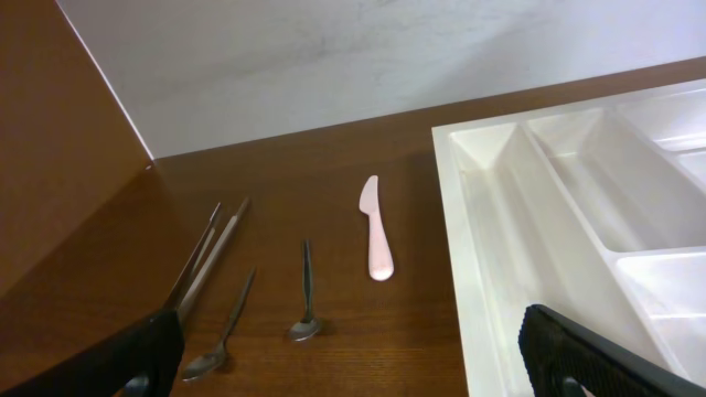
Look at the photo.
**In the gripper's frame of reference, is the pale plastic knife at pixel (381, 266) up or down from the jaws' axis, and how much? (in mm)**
For the arm to point straight at the pale plastic knife at pixel (381, 266), its up/down shift in the gripper frame is 120 millimeters down.

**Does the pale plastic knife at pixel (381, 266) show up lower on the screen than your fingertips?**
No.

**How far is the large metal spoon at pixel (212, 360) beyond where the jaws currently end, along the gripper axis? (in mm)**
127 millimeters ahead.

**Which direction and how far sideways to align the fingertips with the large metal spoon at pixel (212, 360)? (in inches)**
About 4.4 inches to the left, I think.

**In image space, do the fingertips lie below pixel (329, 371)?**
No.

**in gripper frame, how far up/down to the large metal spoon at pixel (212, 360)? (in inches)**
For the arm to point straight at the large metal spoon at pixel (212, 360), its up/down shift in the gripper frame is 6.6 inches down.

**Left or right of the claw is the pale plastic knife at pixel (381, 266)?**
It's right for the pale plastic knife at pixel (381, 266).

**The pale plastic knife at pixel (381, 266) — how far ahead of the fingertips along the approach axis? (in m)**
Roughly 0.187 meters ahead of the tips.

